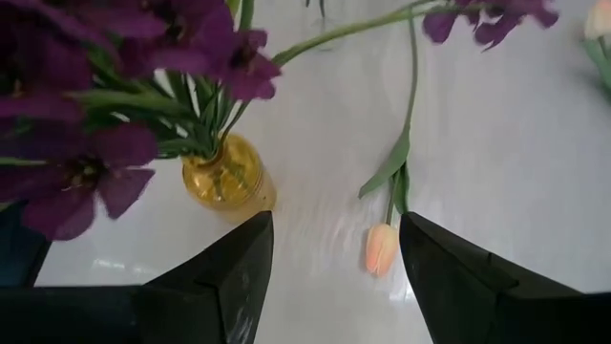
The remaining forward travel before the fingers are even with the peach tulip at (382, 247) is 142 millimetres.
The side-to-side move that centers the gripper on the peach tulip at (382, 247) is 55 millimetres right.
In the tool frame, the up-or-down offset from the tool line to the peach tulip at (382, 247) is 104 millimetres down.
